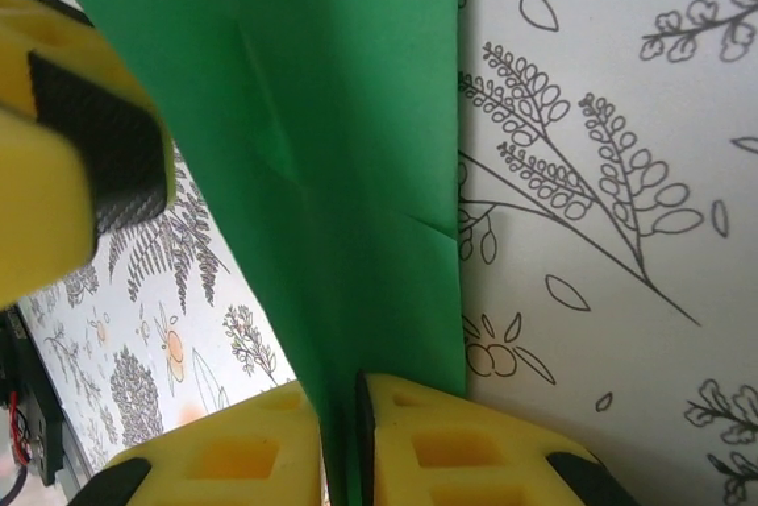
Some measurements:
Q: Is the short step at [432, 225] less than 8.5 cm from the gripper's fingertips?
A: Yes.
